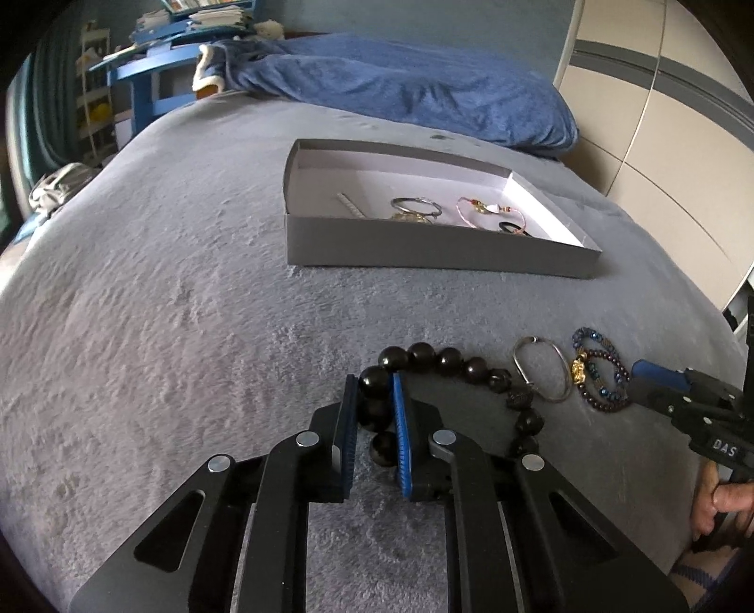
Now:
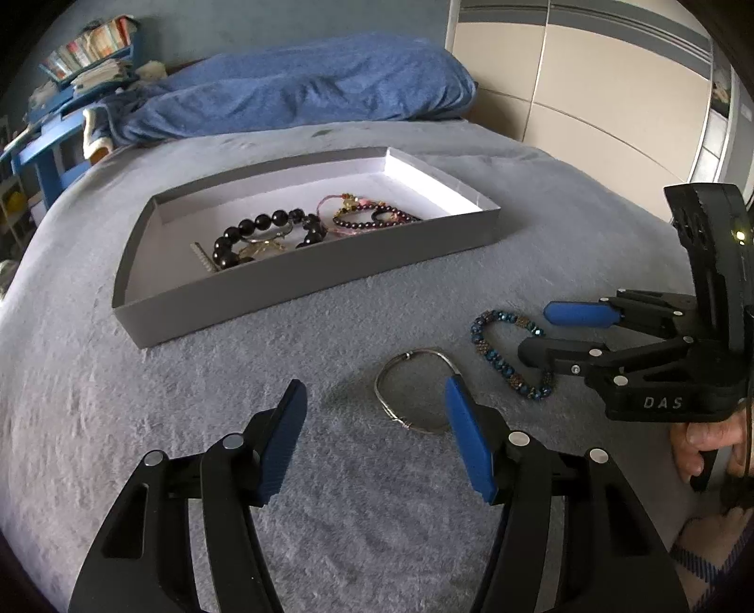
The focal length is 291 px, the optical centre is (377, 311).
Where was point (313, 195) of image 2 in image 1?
[442, 191]
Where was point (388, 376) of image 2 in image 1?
[520, 351]
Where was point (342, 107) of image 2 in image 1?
[454, 118]
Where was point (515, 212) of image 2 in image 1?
[604, 259]
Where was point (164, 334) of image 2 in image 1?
[324, 258]
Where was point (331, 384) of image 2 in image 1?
[480, 343]
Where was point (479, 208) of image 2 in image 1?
[585, 245]
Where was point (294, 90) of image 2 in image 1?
[413, 88]
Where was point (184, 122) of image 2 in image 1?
[301, 86]
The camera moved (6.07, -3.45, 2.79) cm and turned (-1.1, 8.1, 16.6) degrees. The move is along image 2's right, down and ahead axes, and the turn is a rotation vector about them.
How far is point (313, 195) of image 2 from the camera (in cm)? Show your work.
Same point in image 1: (442, 191)
Lens distortion: too large to triangulate
Depth by eye ≈ 28.4 cm
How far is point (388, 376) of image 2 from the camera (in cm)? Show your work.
Same point in image 1: (520, 351)
Lens distortion: too large to triangulate
Depth by eye ≈ 14.3 cm
